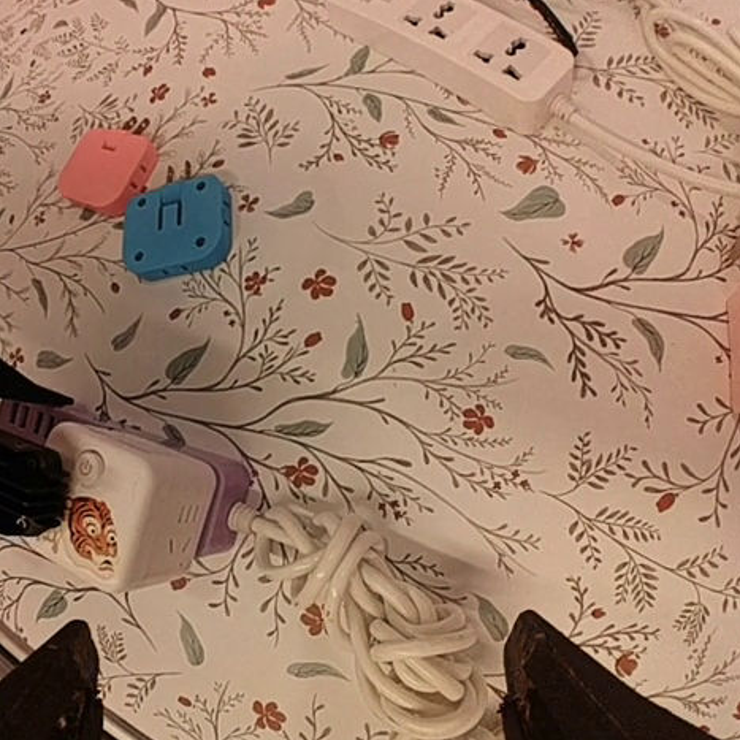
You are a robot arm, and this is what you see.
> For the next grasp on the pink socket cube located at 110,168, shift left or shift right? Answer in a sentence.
To grasp the pink socket cube located at 110,168, the jaws have to slide left.
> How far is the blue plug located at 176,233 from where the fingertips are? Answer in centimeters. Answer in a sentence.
The distance separating the blue plug located at 176,233 from the fingertips is 24.7 cm.
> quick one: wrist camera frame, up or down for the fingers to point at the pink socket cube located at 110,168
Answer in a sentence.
Pointing the TCP at the pink socket cube located at 110,168 means moving it in the image up.
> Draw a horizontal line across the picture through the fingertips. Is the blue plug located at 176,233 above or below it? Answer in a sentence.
In the picture, the blue plug located at 176,233 is above the fingertips.
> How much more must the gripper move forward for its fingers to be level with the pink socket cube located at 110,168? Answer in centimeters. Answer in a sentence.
For the fingertips to be even with the pink socket cube located at 110,168, the arm must advance 28.2 cm.
